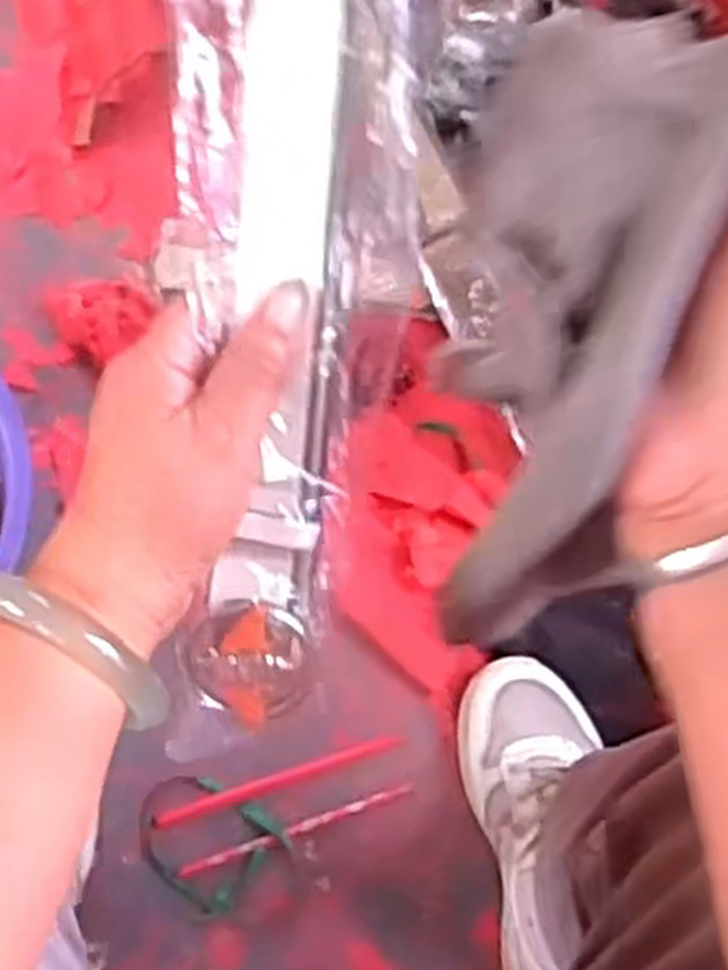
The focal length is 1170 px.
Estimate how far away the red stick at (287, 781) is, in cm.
82.3
